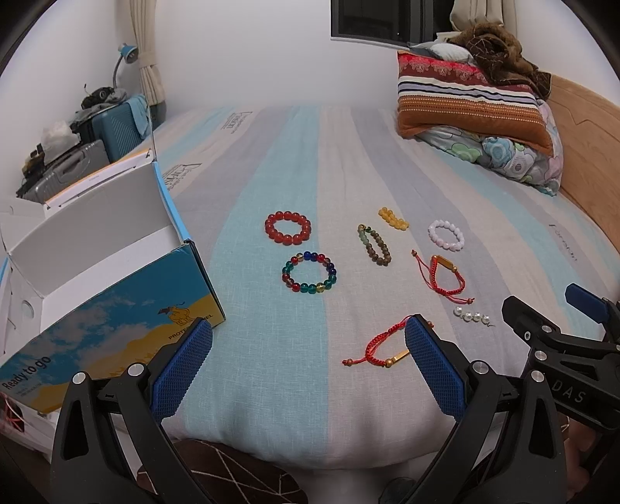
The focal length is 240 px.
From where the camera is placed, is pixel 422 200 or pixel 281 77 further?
pixel 281 77

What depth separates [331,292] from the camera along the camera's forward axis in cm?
27.1

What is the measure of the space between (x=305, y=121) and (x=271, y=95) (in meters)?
0.361

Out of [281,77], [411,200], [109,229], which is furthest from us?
[281,77]

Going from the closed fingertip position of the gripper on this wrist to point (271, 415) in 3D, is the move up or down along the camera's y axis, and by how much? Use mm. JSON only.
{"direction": "down", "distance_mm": 105}

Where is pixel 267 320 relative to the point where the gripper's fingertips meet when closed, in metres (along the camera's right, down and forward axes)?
(-0.042, 0.034, 0.113)

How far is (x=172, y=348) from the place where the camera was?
79 mm

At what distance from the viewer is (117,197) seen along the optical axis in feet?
0.878

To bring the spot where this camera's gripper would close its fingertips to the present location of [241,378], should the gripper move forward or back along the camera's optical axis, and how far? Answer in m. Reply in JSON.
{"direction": "forward", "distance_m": 0.067}

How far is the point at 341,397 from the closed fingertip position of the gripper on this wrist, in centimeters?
11.1

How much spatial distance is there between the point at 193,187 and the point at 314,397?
1.558 ft

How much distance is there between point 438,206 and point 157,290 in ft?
1.568

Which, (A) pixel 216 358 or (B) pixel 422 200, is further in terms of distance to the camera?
(B) pixel 422 200

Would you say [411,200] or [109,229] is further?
[411,200]

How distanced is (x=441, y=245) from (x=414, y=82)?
795mm

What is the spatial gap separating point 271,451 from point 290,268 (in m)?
0.210

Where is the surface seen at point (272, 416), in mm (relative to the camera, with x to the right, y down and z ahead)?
(-31, 141, 172)

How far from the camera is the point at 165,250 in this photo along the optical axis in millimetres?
313

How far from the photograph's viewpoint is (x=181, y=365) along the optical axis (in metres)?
0.076

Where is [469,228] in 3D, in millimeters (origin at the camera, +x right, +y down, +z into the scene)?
(301, -49, 369)

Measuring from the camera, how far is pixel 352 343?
22.4 centimetres

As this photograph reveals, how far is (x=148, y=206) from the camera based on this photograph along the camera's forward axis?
0.312m

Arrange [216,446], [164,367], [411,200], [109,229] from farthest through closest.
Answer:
[411,200] > [109,229] > [216,446] > [164,367]

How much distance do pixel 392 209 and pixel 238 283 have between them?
28.7cm

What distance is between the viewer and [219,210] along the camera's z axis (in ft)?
1.285

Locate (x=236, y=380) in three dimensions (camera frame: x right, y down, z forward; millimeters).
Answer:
(-68, 117, 196)

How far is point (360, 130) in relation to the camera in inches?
32.21
